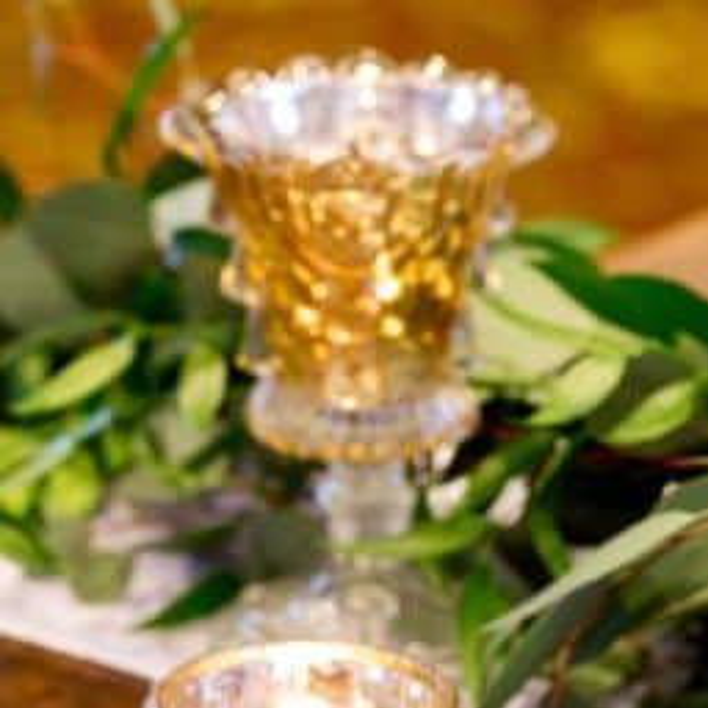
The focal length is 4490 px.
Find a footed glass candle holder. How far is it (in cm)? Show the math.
Pixel: (360, 297)
Opposite edges: (355, 640), (360, 53)
Size in pixels = sqrt((360 - 355)^2 + (640 - 53)^2) = 587 px
Real size: about 14.0 cm
Depth = focal length * real size / size in pixels = 4490 * 14.0 / 587 = 107.1 cm
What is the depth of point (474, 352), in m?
1.085
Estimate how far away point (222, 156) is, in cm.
104.9
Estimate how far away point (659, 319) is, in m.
1.077
